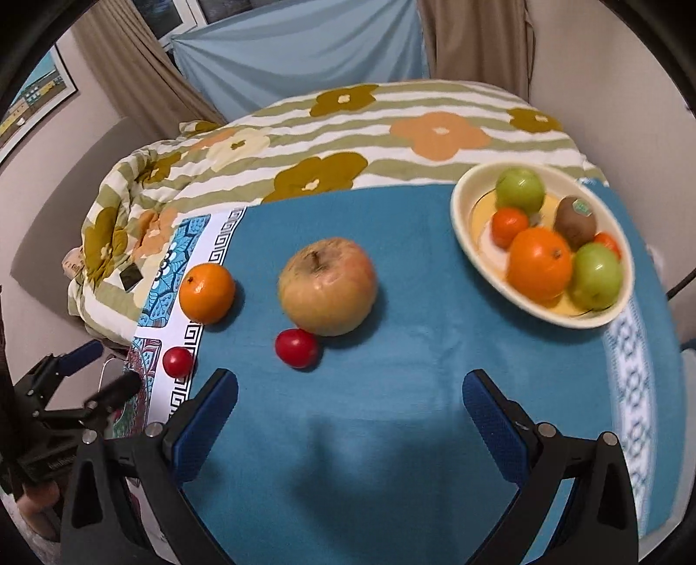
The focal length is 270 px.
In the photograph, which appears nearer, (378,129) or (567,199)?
(567,199)

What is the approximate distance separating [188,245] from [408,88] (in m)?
0.988

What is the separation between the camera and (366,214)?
0.278m

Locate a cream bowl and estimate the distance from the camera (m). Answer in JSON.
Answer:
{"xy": [561, 320], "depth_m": 0.144}

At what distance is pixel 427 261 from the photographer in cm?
23.1

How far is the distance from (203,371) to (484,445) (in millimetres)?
251

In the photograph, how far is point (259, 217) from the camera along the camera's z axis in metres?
0.316

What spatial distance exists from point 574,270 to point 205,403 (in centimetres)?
25.4

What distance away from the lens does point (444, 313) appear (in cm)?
20.5

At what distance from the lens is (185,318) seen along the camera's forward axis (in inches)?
10.31

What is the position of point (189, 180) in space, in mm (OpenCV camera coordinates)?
(-611, -452, 823)

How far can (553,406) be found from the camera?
5.76 inches

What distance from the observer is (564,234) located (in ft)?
0.621

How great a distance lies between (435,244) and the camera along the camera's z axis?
23.9cm

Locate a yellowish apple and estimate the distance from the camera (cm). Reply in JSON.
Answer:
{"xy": [329, 287], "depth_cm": 16.8}

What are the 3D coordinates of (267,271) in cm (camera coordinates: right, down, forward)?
(-8.3, -2.7, 26.7)

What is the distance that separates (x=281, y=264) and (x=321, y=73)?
1.394m

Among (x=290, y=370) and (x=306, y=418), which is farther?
(x=290, y=370)
